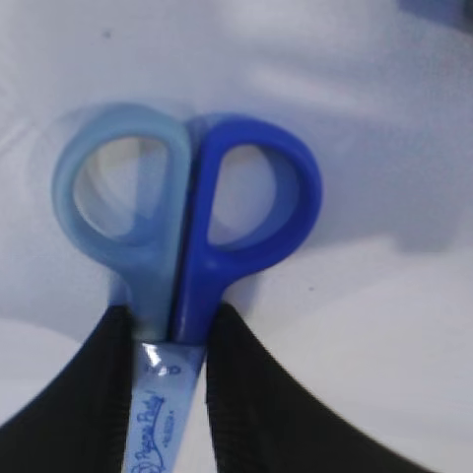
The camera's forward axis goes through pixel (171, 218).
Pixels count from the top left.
Write the position of the blue-handled scissors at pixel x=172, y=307 relative to the camera as x, y, z, in cm, using the axes x right, y down, z forward.
Answer: (0.0, 2.0, 11.0)
